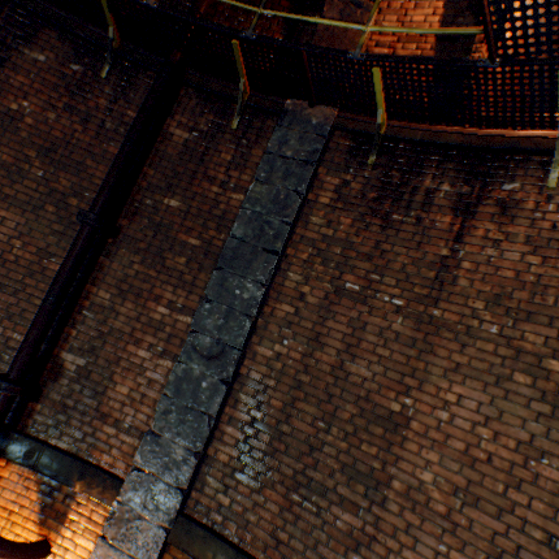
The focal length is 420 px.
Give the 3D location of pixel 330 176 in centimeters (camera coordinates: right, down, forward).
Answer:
(63, -128, 505)

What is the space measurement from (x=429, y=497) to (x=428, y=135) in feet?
12.1

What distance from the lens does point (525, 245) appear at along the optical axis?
13.0ft

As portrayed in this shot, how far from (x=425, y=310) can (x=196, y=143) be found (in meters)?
3.52

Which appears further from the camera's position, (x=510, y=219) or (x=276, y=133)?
(x=276, y=133)

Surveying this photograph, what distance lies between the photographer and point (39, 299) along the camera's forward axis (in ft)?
16.6

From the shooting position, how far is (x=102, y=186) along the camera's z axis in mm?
4938

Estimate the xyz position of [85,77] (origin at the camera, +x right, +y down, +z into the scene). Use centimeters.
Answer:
(-255, -267, 537)

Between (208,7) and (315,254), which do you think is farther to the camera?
(208,7)

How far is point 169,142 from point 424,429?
14.7 ft

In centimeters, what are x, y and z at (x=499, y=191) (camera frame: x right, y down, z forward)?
(227, -91, 424)

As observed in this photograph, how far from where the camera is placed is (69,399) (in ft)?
16.2

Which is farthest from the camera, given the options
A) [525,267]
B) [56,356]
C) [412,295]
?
[56,356]

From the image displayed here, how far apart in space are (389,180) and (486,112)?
1.18 meters

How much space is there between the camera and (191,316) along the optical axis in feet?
16.4

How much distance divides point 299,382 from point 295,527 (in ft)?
4.42

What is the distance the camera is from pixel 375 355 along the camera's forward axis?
431 centimetres

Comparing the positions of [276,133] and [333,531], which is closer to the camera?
[333,531]

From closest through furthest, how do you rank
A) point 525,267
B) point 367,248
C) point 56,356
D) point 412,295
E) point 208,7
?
point 525,267 < point 412,295 < point 367,248 < point 56,356 < point 208,7

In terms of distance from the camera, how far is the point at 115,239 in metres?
5.20

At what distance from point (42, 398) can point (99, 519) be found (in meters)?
1.49

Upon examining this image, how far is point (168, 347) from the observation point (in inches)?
195

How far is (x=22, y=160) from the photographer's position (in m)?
5.15
